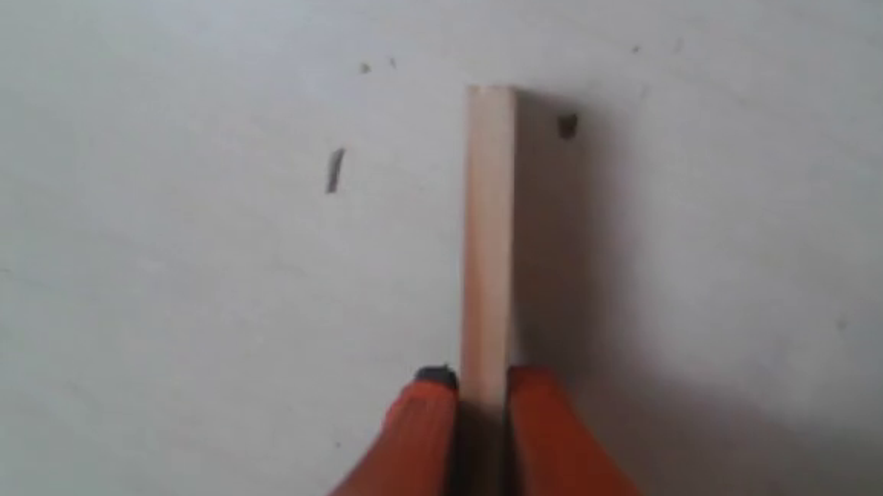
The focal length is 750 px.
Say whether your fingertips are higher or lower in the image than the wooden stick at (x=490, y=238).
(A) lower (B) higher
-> A
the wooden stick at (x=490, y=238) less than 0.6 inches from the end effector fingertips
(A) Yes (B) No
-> B
